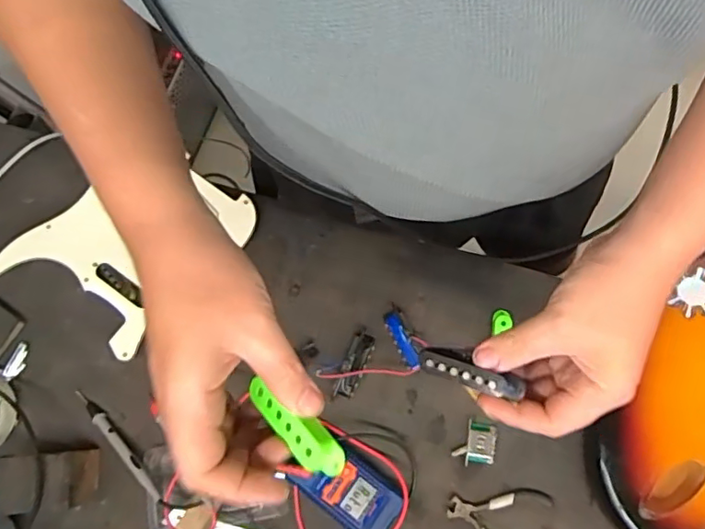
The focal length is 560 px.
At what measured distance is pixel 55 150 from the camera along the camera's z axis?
0.69 m

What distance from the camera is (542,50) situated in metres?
0.26

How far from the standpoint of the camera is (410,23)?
24.7cm

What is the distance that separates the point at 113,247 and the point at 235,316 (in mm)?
373

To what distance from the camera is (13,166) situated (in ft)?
2.15

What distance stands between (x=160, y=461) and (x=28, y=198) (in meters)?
0.35

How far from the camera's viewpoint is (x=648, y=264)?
34.2cm

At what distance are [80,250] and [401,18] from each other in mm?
491

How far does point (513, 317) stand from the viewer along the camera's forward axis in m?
0.60

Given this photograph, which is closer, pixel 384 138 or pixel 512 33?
pixel 512 33

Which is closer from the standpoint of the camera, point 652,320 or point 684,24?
point 684,24

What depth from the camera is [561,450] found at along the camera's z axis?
572 mm

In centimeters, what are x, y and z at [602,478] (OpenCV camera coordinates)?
(23.6, 20.2, 52.7)

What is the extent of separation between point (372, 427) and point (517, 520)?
0.17m

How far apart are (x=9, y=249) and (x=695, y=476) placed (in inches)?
28.53

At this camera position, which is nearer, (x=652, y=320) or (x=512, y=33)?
(x=512, y=33)

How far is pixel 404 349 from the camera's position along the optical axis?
0.59 metres

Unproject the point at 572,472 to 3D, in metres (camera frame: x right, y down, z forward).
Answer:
(0.223, 0.210, 0.567)

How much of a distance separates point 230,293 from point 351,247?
33.5cm

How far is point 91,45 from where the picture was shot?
1.087 feet

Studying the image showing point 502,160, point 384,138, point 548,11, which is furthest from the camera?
point 502,160

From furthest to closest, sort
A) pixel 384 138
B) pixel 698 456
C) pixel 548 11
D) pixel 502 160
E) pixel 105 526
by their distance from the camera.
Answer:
1. pixel 105 526
2. pixel 698 456
3. pixel 502 160
4. pixel 384 138
5. pixel 548 11

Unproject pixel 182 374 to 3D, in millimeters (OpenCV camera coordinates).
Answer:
(-87, 57, 295)
